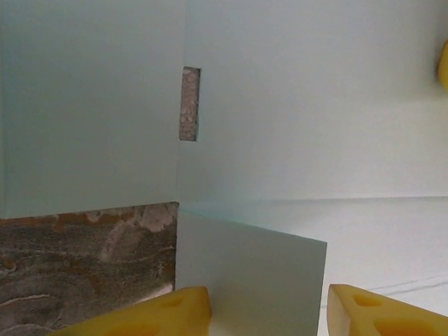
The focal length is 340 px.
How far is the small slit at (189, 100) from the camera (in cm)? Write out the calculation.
Real size ≈ 2.0 cm
Opposite edges: (187, 141), (191, 68)
Size in pixels = √((191 − 187)² + (141 − 68)²) = 73 px
Depth = focal length × real size ÷ size in pixels = 340 × 2.0 ÷ 73 = 9.3 cm
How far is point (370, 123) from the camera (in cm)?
12.5
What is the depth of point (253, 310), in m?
0.091
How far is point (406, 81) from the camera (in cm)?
12.9
